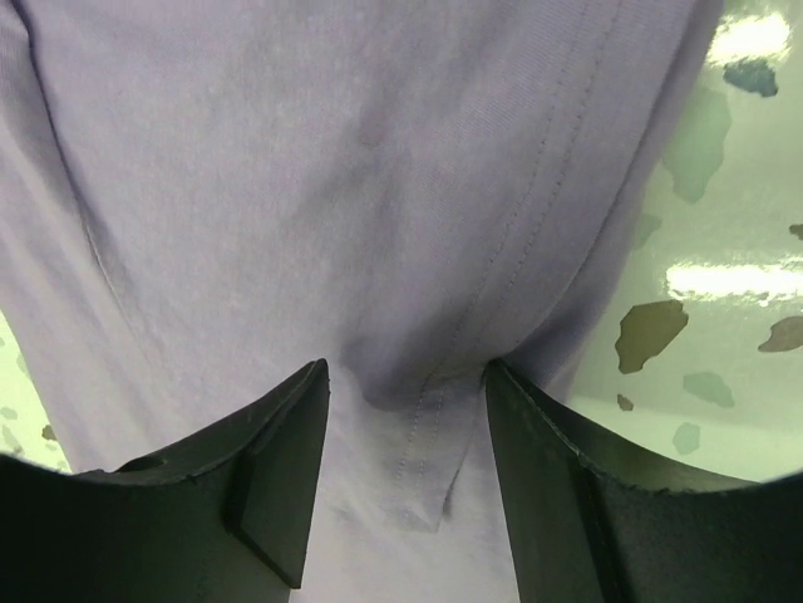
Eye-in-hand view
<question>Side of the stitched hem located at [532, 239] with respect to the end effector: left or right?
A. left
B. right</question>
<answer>B</answer>
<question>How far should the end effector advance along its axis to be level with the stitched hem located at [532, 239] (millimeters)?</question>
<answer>11 mm</answer>
